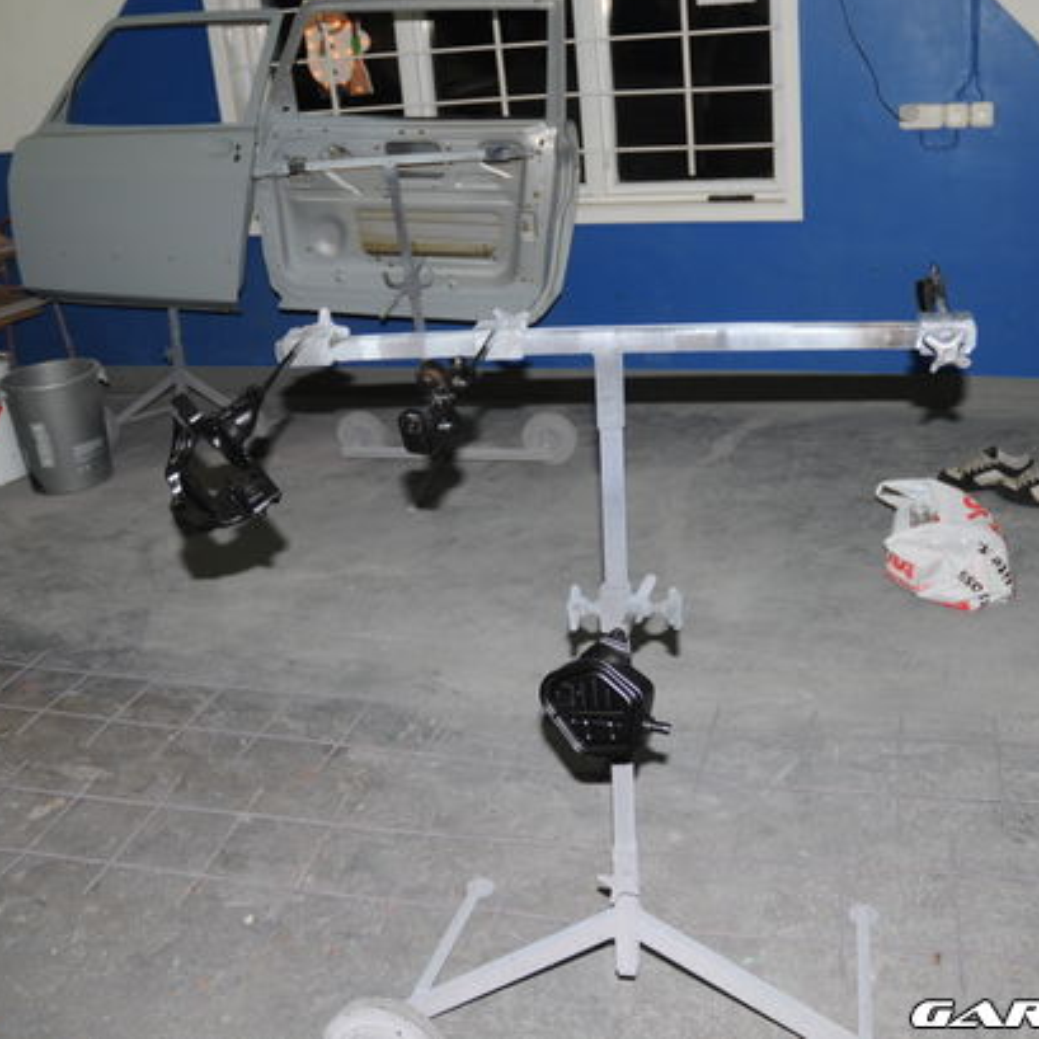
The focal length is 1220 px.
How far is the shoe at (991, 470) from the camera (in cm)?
380.6
